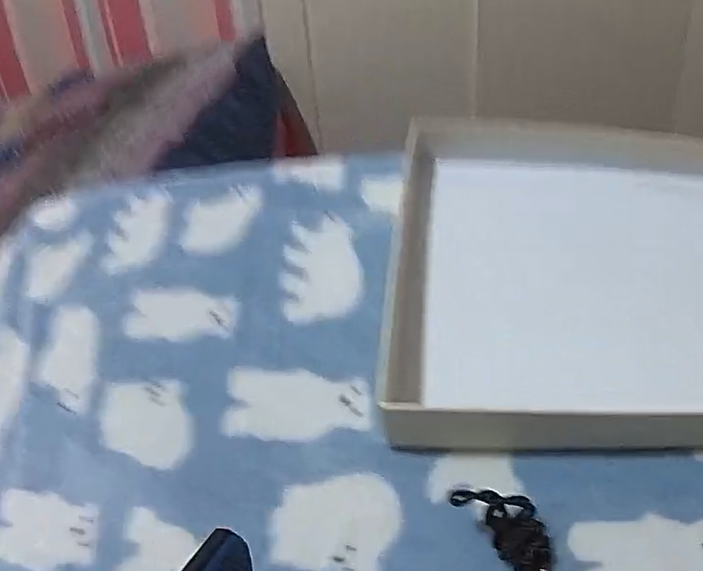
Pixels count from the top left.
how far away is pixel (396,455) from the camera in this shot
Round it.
Pixel (396,455) appears at a camera distance of 10in.
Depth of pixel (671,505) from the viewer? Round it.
From the viewpoint of this photo, pixel (671,505) is 8in away.
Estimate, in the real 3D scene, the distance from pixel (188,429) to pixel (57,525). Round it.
The segment joining pixel (188,429) and pixel (57,525) has a length of 4in.
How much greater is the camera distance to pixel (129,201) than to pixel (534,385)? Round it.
Relative to the camera, pixel (129,201) is deeper than pixel (534,385) by 7in.
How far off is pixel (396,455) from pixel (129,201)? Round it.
A straight line from pixel (129,201) to pixel (396,455) would be 12in long.
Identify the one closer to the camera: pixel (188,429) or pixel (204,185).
Measured from the camera, the closer of pixel (188,429) and pixel (204,185) is pixel (188,429).
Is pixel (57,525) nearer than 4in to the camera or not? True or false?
False.
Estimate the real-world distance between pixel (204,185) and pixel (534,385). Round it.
The estimated distance from pixel (534,385) to pixel (204,185) is 12in.
